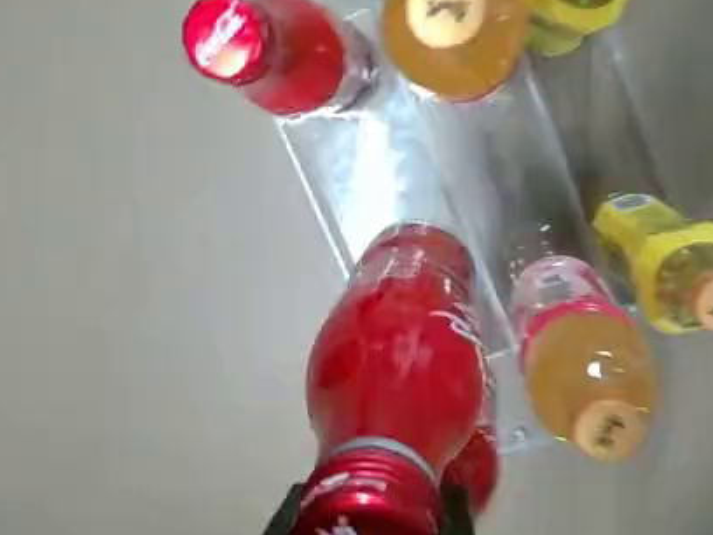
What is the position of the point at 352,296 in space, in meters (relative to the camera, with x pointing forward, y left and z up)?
(0.202, 0.001, -0.009)

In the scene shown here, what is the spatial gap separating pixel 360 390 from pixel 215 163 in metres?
0.458

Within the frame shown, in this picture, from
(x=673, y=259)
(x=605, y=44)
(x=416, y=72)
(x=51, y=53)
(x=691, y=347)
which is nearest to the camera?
(x=416, y=72)

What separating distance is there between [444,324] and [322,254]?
1.345ft

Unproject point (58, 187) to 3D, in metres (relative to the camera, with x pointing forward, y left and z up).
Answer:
(0.618, 0.259, 0.069)

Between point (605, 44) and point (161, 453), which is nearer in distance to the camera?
point (605, 44)

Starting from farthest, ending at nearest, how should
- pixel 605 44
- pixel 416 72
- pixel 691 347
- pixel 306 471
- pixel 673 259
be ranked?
pixel 306 471
pixel 691 347
pixel 605 44
pixel 673 259
pixel 416 72

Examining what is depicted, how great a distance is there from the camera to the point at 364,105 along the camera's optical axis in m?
0.401

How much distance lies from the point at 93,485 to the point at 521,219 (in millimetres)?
489

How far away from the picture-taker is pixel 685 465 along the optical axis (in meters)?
0.574

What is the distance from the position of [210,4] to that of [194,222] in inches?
15.46

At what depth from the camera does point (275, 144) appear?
22.66 inches

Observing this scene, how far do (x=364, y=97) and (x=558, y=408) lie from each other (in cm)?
20.8

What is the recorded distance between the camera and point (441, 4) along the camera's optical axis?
25.0cm

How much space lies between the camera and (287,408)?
0.628m

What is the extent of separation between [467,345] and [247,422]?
0.490 meters

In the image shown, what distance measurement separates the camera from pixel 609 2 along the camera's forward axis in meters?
0.345

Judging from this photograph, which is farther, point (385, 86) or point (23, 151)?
point (23, 151)

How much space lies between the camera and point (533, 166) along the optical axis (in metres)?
0.541

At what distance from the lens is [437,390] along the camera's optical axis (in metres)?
0.164

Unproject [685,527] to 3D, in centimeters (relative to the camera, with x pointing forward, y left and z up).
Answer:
(58.6, -30.2, -23.8)

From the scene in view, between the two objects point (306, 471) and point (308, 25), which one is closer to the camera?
point (308, 25)

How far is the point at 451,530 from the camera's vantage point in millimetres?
122
